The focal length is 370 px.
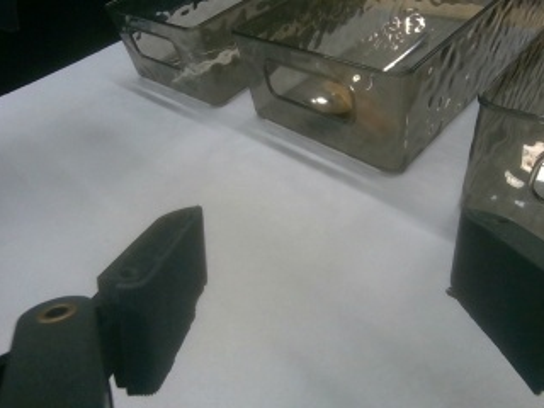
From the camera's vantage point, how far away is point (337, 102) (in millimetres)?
245

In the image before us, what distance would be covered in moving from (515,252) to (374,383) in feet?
0.387

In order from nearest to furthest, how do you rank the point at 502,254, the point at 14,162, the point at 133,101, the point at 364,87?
the point at 502,254 < the point at 364,87 < the point at 14,162 < the point at 133,101

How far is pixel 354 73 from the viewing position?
0.217 m

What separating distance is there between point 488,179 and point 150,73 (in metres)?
0.359

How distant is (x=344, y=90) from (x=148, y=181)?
168mm

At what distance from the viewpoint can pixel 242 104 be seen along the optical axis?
0.356 metres

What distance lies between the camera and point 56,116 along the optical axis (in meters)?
0.407

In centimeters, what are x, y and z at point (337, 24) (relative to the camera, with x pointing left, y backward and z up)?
(-6.5, -36.2, 17.8)

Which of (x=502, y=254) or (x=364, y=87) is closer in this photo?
(x=502, y=254)

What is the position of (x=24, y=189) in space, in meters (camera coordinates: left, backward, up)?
(0.208, -0.324, 0.012)

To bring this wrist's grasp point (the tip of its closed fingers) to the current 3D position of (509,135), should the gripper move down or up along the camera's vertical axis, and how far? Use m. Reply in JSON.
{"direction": "up", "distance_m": 0.039}

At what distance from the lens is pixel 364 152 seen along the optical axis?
0.256m

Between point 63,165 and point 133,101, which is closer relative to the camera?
point 63,165

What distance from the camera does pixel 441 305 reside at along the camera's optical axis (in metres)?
0.183

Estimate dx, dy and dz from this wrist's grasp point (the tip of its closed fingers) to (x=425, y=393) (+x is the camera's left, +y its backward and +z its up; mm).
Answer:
(-52, -46, -77)

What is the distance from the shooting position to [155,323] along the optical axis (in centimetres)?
6.9

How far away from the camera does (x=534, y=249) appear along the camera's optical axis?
7.2cm

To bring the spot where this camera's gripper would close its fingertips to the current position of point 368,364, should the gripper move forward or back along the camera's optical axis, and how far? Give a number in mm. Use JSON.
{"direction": "forward", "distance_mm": 59}

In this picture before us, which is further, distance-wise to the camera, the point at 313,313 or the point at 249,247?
the point at 249,247

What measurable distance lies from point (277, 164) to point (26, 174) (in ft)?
0.750

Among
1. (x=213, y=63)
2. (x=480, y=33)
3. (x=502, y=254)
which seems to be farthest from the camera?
(x=213, y=63)

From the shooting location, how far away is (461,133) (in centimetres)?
26.9

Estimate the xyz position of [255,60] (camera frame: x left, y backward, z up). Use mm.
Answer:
(12, -282, 109)

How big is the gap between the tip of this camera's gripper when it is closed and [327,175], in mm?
158

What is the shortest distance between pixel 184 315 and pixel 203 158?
0.782 feet

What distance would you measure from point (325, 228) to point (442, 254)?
7.0 centimetres
